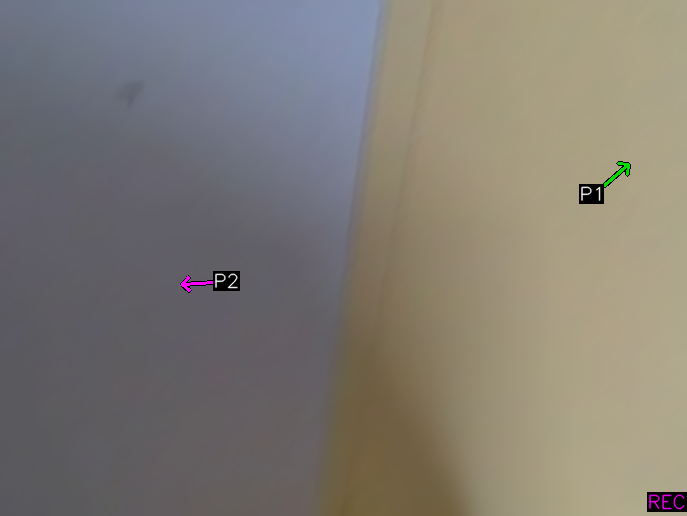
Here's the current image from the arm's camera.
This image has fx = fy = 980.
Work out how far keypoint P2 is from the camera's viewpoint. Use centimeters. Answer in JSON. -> {"value_cm": 7.8}
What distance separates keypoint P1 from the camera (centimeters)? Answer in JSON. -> {"value_cm": 9.8}
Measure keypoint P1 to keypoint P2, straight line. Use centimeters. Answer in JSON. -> {"value_cm": 4.7}
